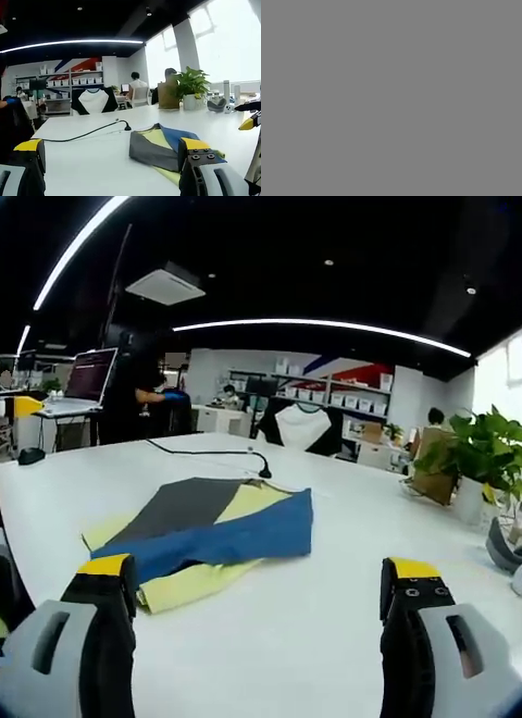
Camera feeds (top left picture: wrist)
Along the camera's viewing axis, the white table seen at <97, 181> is 0.25 metres out.
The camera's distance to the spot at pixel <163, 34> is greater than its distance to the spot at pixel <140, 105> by 0.49 metres.
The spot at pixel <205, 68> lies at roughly 2.35 metres from the camera.
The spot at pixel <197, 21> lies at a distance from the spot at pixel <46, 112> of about 5.99 metres.
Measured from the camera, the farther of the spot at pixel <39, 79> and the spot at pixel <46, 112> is the spot at pixel <46, 112>.
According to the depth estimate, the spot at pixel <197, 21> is 2.18 metres from the camera.
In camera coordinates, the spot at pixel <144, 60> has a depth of 4.74 metres.
